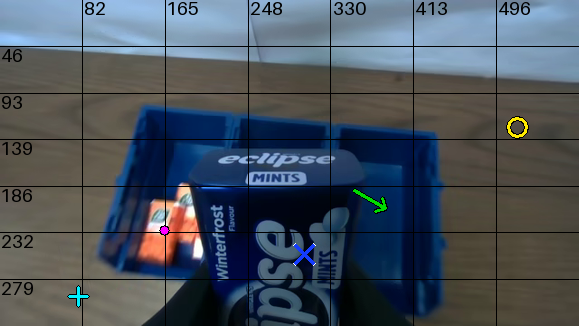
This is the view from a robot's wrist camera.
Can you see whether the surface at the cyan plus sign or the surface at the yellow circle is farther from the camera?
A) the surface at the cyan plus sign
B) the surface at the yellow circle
B) the surface at the yellow circle
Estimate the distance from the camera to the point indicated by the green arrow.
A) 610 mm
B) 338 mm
B) 338 mm
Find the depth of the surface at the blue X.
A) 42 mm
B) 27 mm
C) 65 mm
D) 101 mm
C) 65 mm
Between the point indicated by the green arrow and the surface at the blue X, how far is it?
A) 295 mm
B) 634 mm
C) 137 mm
A) 295 mm
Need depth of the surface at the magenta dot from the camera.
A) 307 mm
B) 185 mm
A) 307 mm
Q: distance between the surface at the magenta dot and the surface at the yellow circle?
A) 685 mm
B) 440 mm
B) 440 mm
